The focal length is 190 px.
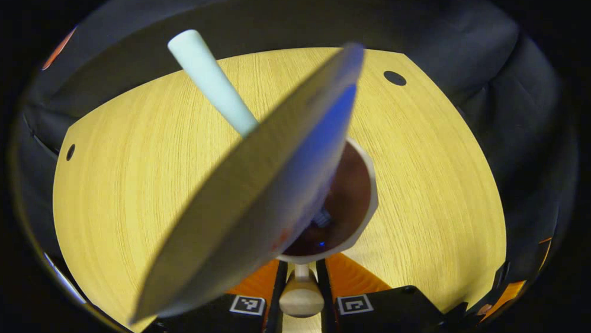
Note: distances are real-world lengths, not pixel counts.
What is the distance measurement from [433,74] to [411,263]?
1.595ft

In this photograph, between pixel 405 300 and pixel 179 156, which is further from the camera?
pixel 179 156

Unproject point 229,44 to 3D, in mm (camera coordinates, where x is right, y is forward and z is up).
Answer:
(-127, 271, 262)

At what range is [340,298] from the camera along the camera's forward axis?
0.064 m

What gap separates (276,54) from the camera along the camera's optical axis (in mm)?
305

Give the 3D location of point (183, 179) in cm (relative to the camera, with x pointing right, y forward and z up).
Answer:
(-15.0, 22.1, -1.9)

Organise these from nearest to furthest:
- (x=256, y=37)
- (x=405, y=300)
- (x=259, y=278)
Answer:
(x=405, y=300), (x=259, y=278), (x=256, y=37)

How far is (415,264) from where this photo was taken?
0.171 meters

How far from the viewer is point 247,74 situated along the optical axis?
28.7 centimetres

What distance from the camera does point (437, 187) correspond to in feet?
0.706

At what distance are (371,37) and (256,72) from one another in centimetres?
25.8

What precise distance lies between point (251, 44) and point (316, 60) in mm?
132

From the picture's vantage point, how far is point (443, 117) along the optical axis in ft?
0.877

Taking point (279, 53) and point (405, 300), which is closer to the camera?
point (405, 300)

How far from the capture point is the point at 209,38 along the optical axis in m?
0.245

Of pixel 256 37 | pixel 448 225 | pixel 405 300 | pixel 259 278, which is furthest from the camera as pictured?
pixel 256 37

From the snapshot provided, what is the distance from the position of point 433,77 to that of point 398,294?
0.537 metres

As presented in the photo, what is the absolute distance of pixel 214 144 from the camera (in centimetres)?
23.4

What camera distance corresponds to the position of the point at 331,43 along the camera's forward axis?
1.019 feet

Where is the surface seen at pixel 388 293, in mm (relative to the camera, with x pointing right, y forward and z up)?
(44, 62, -68)

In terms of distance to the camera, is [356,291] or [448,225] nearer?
[356,291]

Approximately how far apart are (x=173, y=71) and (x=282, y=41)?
235 millimetres

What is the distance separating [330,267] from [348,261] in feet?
0.044
